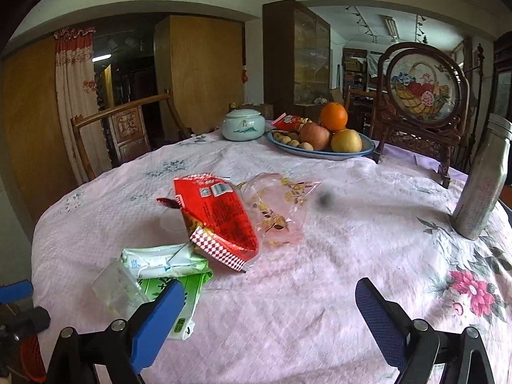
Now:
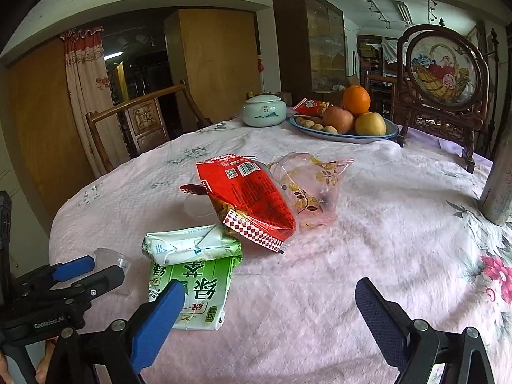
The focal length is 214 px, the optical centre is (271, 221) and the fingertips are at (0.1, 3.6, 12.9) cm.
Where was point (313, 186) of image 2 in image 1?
[281, 206]
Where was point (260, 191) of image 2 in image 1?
[229, 212]
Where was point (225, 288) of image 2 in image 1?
[193, 302]
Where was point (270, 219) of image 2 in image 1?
[235, 239]
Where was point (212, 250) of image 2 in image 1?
[180, 268]
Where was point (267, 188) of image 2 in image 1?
[236, 209]
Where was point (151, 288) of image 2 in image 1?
[128, 300]
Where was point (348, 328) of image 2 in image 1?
[311, 341]
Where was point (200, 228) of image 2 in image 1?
[171, 247]
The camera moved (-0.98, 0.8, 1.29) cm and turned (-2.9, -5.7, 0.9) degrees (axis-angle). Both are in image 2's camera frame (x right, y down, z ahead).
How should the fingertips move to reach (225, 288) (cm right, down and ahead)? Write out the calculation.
In image 1: (193, 302)
Lens distortion: too large to triangulate
Depth ≈ 15.8 cm
Right of the camera ≈ -3.6 cm
Down from the camera ≈ 5.2 cm
Offset = (right, down, depth) - fingertips = (-3.6, 5.2, 15.8) - (0.1, 3.6, 12.9) = (-3.7, 1.6, 2.9) cm
Would the fingertips close on that exact spot? no
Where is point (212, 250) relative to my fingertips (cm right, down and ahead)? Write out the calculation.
In image 1: (180, 268)
Lens distortion: small
Without the rotation = (180, 268) rotated by (2.9, 5.7, -0.9) degrees = (206, 256)
Parallax in x = 206 - 212 = -6 px, too small to triangulate
Depth ≈ 14.6 cm
Right of the camera ≈ -4.2 cm
Down from the camera ≈ 2.0 cm
Offset = (right, down, depth) - fingertips = (-4.2, 2.0, 14.6) - (0.1, 3.6, 12.9) = (-4.3, -1.6, 1.7) cm
Would the fingertips close on that exact spot? no
